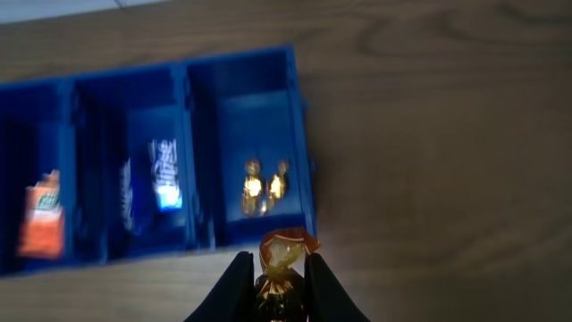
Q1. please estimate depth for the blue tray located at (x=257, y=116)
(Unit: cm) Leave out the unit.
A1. 31.5

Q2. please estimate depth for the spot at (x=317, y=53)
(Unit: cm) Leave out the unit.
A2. 32.9

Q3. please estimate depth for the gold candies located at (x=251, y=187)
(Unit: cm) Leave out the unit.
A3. 29.7

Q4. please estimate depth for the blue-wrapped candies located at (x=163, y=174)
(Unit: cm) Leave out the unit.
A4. 30.0

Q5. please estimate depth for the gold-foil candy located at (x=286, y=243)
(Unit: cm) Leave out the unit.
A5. 8.7

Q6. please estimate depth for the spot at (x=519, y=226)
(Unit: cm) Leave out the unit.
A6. 29.6

